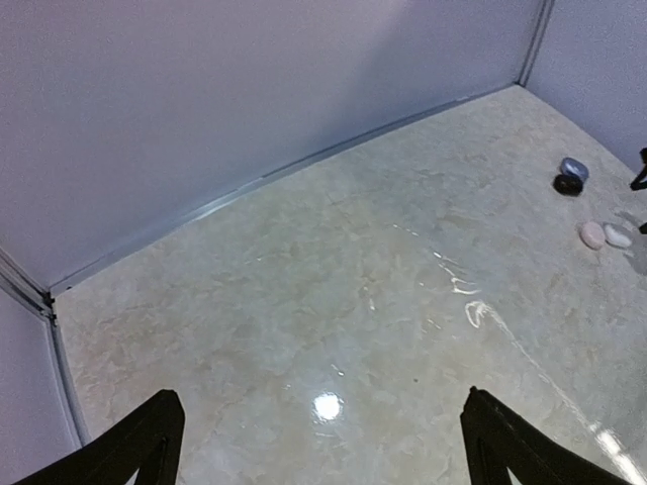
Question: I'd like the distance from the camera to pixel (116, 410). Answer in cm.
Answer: I'd estimate 30.6 cm.

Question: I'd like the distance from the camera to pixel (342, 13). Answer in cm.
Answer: I'd estimate 39.2 cm.

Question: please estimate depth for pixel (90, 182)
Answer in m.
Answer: It's 0.352 m away.

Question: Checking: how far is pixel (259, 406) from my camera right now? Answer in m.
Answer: It's roughly 0.323 m from the lens.

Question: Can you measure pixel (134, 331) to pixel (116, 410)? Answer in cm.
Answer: About 9.9 cm.

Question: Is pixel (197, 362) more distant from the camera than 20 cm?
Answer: yes

